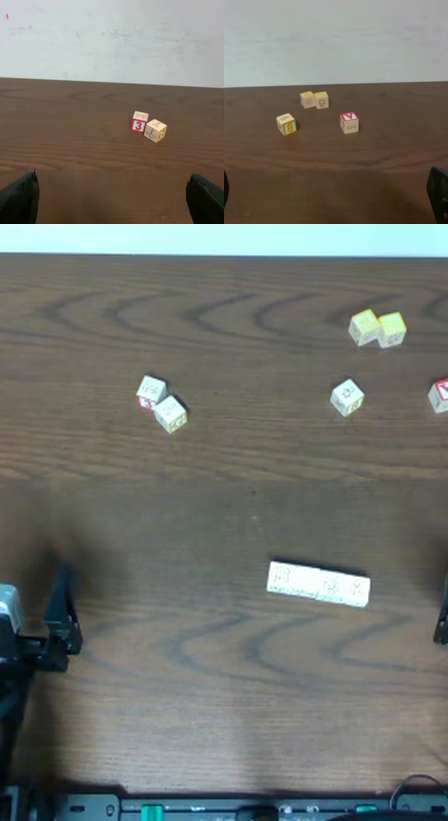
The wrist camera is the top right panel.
how much further does the gripper need to advance to be level with the red-letter cube at (348, 122)
A rough figure will do.

27 centimetres.

From the jaws, how far left or right is the single pale cube at (287, 124)? A rough figure will do.

7 centimetres to the left.

Project the fingertip-to-single pale cube at (287, 124) vector onto the approach axis: how long is it? A rough figure will do.

28 centimetres.

Operator check: the red-letter cube at (348, 122) left or right of TCP?

Right.

